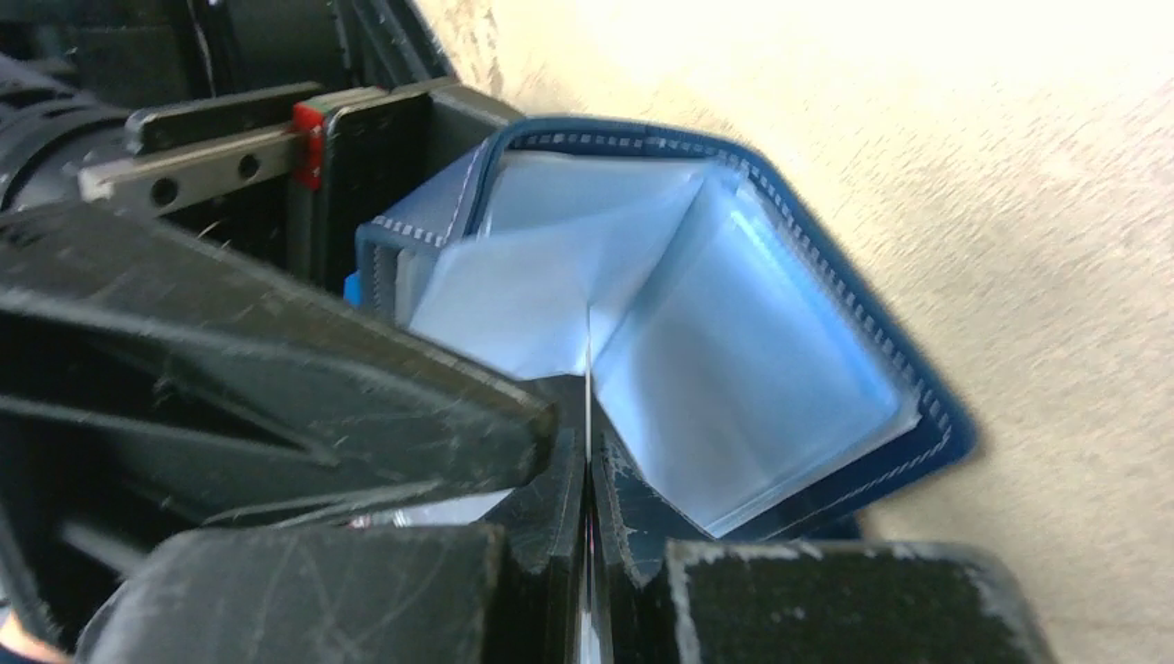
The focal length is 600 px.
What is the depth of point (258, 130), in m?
0.134
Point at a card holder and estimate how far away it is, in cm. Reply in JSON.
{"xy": [580, 228], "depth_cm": 15.2}
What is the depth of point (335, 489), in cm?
9.6
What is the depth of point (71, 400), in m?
0.087
